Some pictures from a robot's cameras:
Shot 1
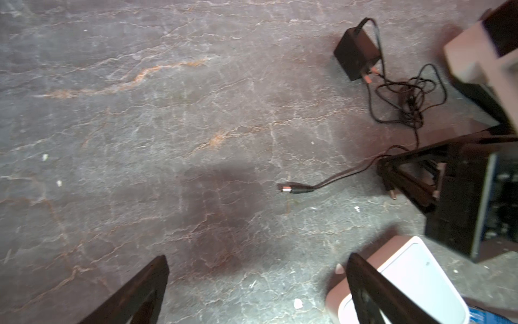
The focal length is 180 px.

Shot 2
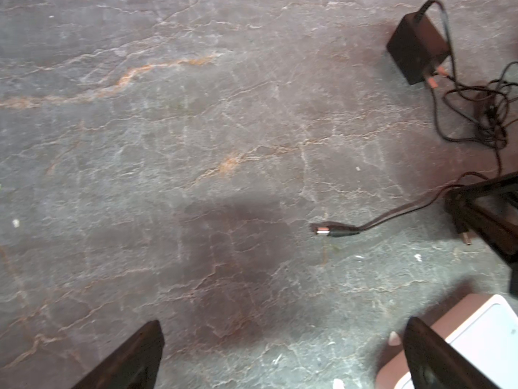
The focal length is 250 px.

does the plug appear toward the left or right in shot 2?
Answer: Right
